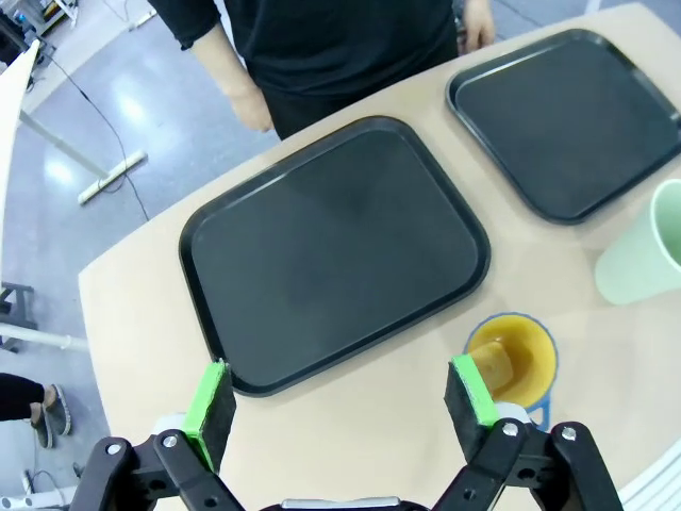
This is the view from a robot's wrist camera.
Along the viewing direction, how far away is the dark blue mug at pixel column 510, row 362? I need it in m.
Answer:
~0.358 meters
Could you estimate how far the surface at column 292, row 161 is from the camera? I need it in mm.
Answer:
~491 millimeters
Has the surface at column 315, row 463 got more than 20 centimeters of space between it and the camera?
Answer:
yes
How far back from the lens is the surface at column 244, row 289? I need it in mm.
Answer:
~459 millimeters
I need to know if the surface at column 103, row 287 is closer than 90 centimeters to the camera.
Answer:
yes
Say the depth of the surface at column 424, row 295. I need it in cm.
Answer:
~41.0 centimeters
